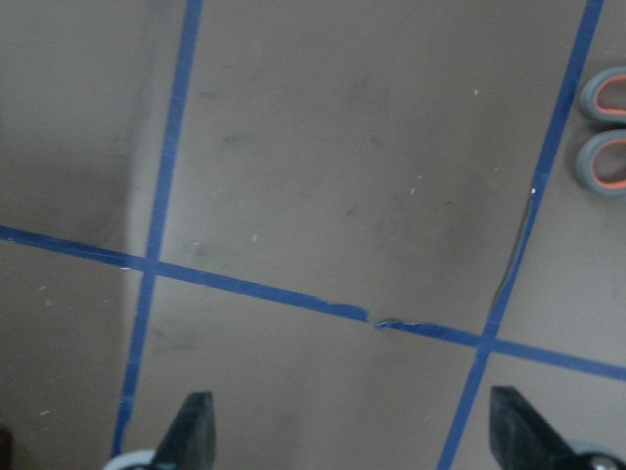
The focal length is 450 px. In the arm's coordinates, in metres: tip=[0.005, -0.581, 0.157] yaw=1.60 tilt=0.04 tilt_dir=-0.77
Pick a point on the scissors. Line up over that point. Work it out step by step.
Scissors: at (604, 115)
Going straight down, the gripper lands at: (340, 291)
Error right in the image ≈ 0.163 m
Error up in the image ≈ 0.111 m
Image right, in the arm's axes = (cos(yaw), sin(yaw)) = (cos(1.60), sin(1.60)) = (-0.029, 1.000)
Image up, in the arm's axes = (-sin(yaw), cos(yaw)) = (-1.000, -0.029)
Move = error right × image right + error up × image up = 0.163 × (-0.029, 1.000) + 0.111 × (-1.000, -0.029) = (-0.116, 0.160) m
New position = tip + move = (0.005, -0.581) + (-0.116, 0.160) = (-0.111, -0.421) m
Distance to move = √((-0.116)² + 0.160²) = 0.198 m
Lined up before the move (within 0.02 m)? 0.198 ≥ 0.02, so no
